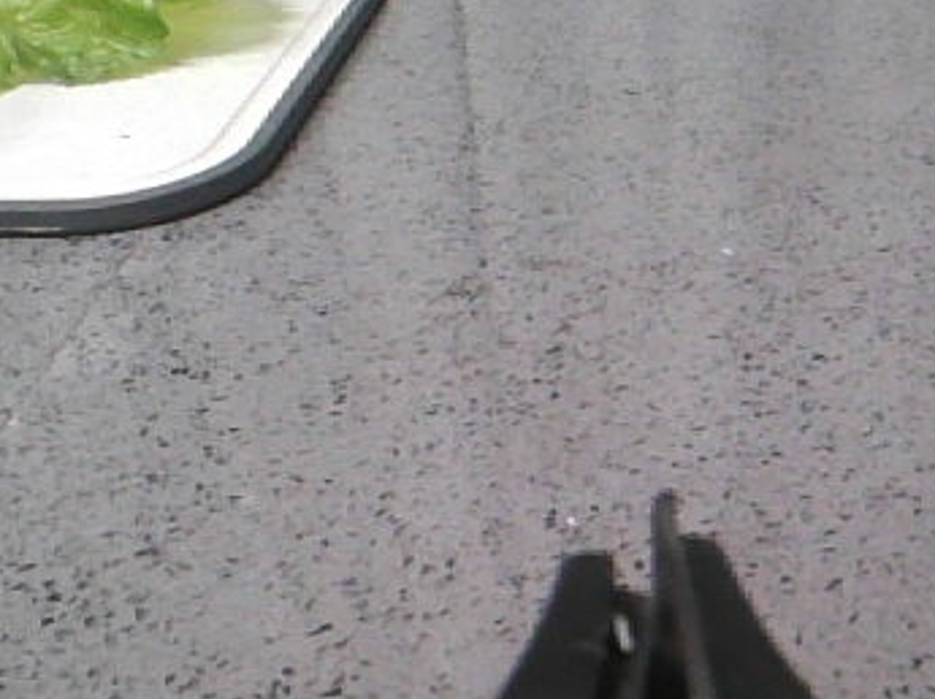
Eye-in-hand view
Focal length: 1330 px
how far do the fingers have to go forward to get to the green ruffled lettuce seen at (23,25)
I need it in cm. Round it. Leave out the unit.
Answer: 33
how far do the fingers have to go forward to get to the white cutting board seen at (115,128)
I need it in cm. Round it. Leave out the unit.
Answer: 28
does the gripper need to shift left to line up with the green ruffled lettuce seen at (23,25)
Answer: yes
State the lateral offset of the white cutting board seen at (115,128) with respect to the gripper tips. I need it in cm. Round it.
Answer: left 15
